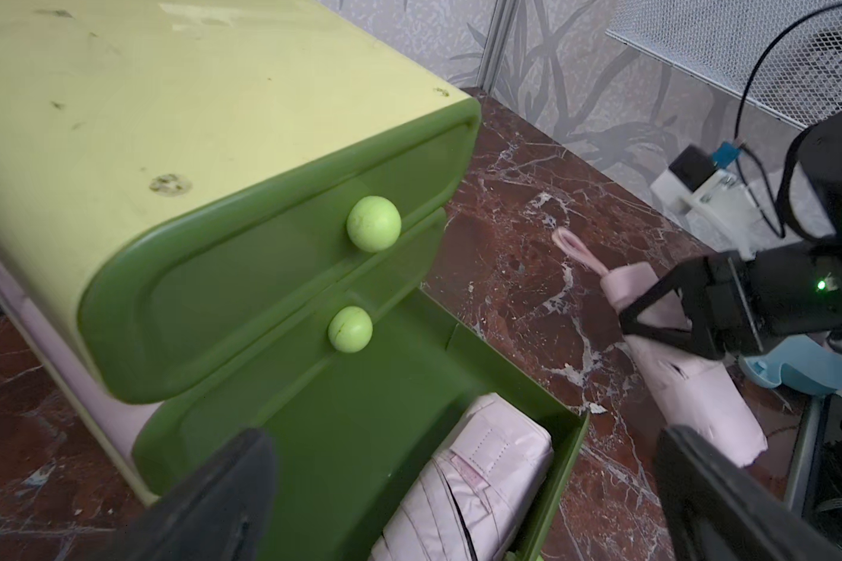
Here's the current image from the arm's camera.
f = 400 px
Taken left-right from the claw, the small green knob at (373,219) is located 3.9 cm to the left.
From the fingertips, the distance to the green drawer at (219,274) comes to 8.9 cm.
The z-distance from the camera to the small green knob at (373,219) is 17.0 cm.
